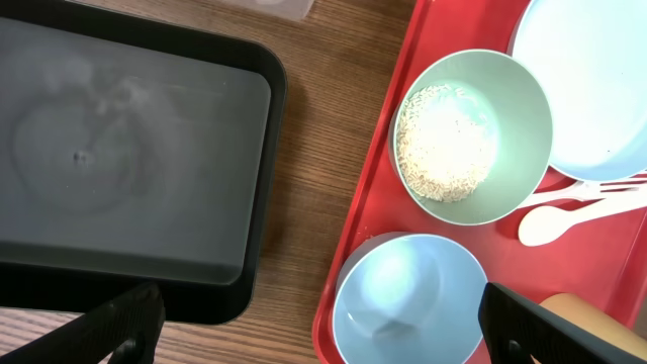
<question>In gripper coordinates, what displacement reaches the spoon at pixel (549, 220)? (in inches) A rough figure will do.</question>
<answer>8 right, 3 down, 7 forward</answer>
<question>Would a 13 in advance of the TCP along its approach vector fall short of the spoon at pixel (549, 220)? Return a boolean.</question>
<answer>false</answer>
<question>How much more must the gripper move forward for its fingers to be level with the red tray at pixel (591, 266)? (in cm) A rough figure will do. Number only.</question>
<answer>17</answer>
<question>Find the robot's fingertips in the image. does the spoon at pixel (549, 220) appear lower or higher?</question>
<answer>higher</answer>
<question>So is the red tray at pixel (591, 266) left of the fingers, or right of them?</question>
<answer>right</answer>
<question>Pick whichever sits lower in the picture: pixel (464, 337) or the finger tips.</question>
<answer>pixel (464, 337)</answer>
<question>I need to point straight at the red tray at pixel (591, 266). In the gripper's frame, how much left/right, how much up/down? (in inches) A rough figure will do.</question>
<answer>10 right, 5 down</answer>
